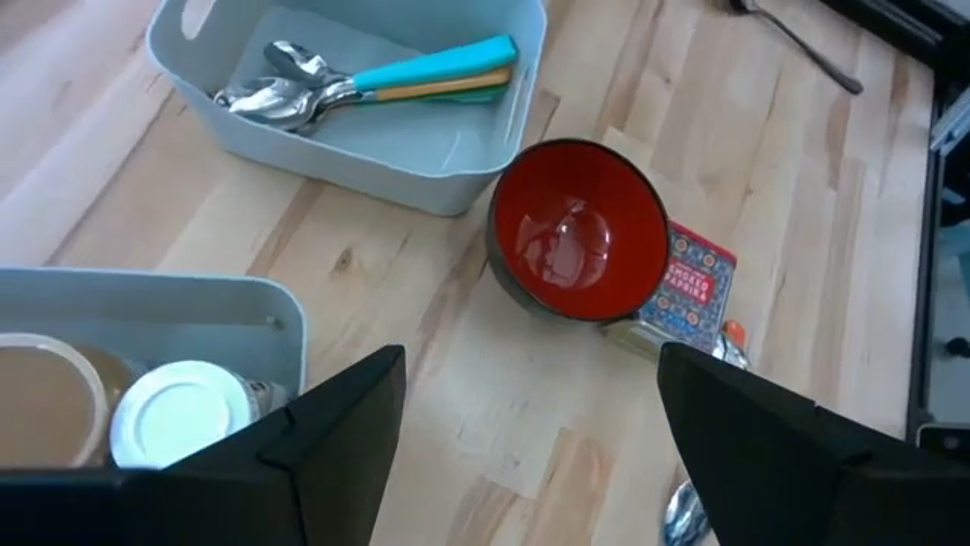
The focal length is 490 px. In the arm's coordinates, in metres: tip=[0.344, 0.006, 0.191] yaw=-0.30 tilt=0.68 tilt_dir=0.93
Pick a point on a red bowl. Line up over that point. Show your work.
Red bowl: pixel (578, 220)
Spot straight below the gripper: (421, 402)
Gap right in the image ≈ 0.095 m
Gap up in the image ≈ 0.115 m
Image right, in the arm's axes = (cos(yaw), sin(yaw)) = (cos(-0.30), sin(-0.30)) = (0.955, -0.296)
Image up, in the arm's axes = (-sin(yaw), cos(yaw)) = (0.296, 0.955)
Move = gap right × image right + gap up × image up = 0.095 × (0.955, -0.296) + 0.115 × (0.296, 0.955) = (0.125, 0.082) m
Target = tip + move = (0.344, 0.006) + (0.125, 0.082) = (0.469, 0.088) m
Length of the move = √(0.125² + 0.082²) = 0.149 m
Already lined up (within 0.02 m)? 0.149 ≥ 0.02, so no
